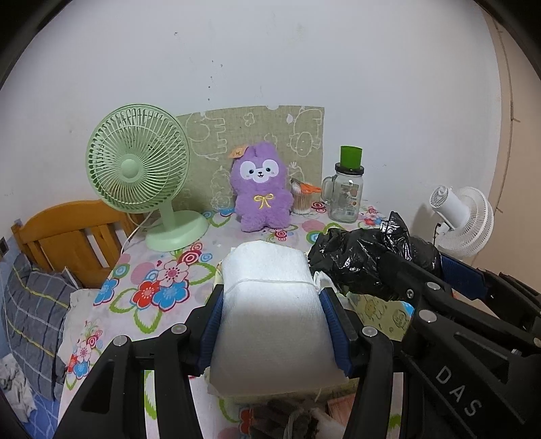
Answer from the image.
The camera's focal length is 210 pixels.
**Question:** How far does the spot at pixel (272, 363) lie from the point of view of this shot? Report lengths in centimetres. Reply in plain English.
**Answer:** The depth is 7.9cm.

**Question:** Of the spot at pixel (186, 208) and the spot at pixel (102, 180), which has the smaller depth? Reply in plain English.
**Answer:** That would be the spot at pixel (102, 180).

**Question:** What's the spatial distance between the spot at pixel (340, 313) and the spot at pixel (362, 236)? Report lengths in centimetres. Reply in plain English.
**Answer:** That's roughly 5.7cm.

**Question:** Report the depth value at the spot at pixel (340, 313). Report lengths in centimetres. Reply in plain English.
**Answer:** About 8.9cm.

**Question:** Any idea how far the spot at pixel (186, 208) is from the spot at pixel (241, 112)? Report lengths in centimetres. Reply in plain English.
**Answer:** That's roughly 31.6cm.

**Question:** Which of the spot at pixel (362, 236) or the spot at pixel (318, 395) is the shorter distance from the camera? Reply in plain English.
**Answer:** Should be the spot at pixel (362, 236).

